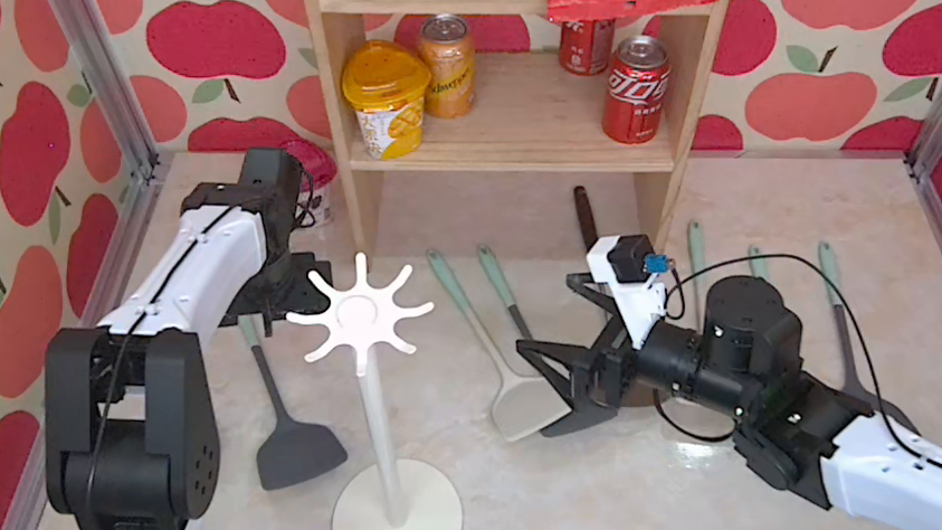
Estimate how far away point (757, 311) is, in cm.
61.1
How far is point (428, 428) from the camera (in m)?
0.962
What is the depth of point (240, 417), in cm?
95.8
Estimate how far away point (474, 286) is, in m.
1.087
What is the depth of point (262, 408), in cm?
97.4
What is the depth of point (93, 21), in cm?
107.9
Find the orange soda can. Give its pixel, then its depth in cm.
(446, 39), 90.3 cm
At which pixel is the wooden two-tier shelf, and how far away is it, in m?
(530, 113), 0.988 m
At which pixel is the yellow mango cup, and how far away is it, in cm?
(386, 82), 86.6 cm
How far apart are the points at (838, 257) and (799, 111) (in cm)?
24.2
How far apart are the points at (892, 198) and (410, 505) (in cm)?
80.5
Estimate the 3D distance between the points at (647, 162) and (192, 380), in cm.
58.3
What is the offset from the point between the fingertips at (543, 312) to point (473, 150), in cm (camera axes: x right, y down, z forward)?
-6.9, -17.0, 18.5
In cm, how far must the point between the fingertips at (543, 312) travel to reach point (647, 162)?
26.5
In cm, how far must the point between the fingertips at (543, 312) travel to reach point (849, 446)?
28.6
